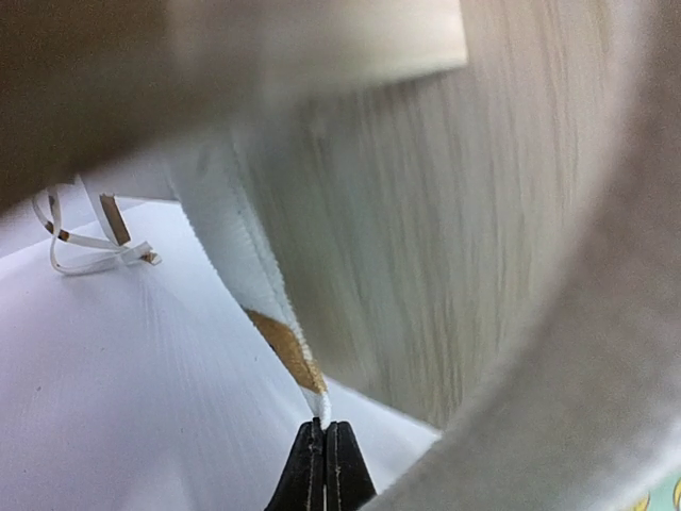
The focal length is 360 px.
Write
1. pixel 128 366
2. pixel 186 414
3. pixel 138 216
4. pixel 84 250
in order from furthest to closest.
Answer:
1. pixel 138 216
2. pixel 84 250
3. pixel 128 366
4. pixel 186 414

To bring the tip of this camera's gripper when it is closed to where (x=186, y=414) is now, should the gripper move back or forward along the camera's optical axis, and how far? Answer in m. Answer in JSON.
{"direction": "forward", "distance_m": 0.062}

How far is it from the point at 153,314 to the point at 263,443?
0.441 ft

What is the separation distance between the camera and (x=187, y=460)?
0.433 feet

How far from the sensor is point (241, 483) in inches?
4.81

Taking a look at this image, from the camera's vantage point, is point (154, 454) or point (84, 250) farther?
point (84, 250)

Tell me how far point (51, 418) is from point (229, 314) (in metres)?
0.13

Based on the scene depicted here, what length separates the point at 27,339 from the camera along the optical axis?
8.37 inches

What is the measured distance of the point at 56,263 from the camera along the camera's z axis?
31.7 centimetres

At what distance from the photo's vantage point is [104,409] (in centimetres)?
15.7

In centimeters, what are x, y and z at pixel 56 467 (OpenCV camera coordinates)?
(-13.7, 10.9, 12.2)

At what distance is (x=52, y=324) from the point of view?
0.747 feet

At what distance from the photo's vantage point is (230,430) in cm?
14.6

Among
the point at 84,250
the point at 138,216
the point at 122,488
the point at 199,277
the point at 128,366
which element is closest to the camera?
the point at 122,488

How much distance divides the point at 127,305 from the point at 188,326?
0.07m

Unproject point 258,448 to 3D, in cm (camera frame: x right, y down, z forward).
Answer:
(-3.1, 8.5, 13.7)

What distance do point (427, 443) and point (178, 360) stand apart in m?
0.14

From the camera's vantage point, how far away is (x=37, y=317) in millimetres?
236

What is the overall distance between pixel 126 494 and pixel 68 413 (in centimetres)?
7.1

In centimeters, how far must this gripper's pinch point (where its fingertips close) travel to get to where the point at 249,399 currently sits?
8.1

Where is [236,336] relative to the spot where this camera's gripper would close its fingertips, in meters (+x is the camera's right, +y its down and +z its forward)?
(-0.054, -0.002, 0.109)

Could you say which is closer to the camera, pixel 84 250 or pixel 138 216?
pixel 84 250

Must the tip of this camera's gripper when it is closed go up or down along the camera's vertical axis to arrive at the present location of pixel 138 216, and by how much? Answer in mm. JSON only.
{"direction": "up", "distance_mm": 93}

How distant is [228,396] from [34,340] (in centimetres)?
18.6

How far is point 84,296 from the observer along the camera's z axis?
0.26 meters

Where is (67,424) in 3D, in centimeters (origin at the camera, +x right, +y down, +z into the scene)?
(-14.4, 9.6, 14.6)

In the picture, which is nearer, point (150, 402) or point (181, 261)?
point (150, 402)
